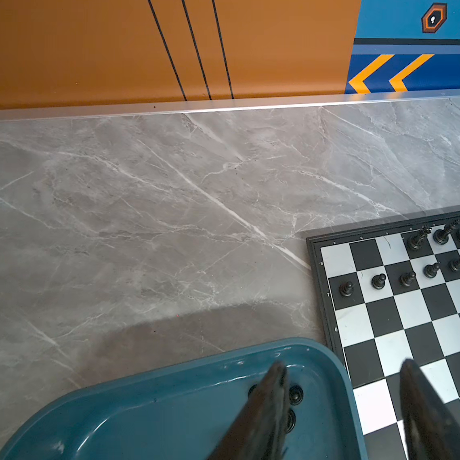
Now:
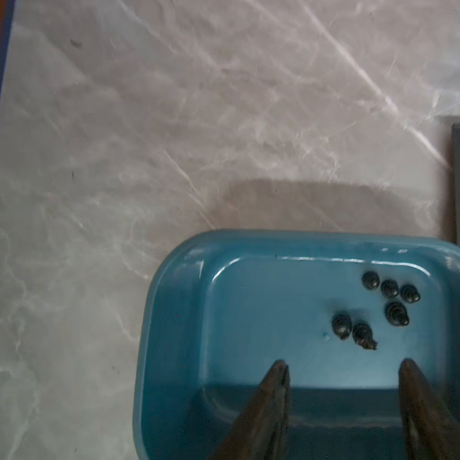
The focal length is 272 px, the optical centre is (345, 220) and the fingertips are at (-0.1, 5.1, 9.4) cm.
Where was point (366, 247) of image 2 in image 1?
[244, 362]
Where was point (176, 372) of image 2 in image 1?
out of view
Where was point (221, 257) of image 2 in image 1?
[87, 422]
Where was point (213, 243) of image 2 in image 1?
[72, 409]
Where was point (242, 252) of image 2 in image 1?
[113, 408]
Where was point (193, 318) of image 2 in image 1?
out of view
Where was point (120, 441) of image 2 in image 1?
out of view
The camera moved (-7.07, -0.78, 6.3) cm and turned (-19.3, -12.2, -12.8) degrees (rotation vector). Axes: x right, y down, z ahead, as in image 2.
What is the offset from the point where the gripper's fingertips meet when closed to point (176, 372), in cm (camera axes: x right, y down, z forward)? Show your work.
In image 1: out of view, so can't triangulate
Depth ≈ 21.0 cm
Right of the camera ≈ -13.0 cm
Down from the camera ≈ 11.0 cm
From the fingertips = (right, down, depth) − fingertips = (-13.0, 11.0, 21.0) − (-0.1, 5.1, 9.4) = (-12.9, 5.9, 11.6) cm
Between the fingers? no
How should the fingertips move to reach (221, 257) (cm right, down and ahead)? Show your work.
In image 1: (87, 422)
Lens distortion: small
With the camera's turn undone = (87, 422) rotated by (19.3, 12.2, 12.8) degrees = (184, 249)
Disparity in x = 184 − 221 = -37 px
Pixels from centre = 184 − 345 = -161 px
Depth = (focal length × move right − pixels from centre × move ahead) ÷ disparity = (272 × (-7.07) − (-161) × 6.3) ÷ (-37) = (-1923.04 − (-1014.3)) ÷ (-37) = -908.74 ÷ (-37) = 24.6 cm
Right of the camera ≈ -11.2 cm
Down from the camera ≈ 3.1 cm
From the fingertips = (right, down, depth) − fingertips = (-11.2, 3.1, 24.6) − (-0.1, 5.1, 9.4) = (-11.1, -2.0, 15.2) cm
Between the fingers? no
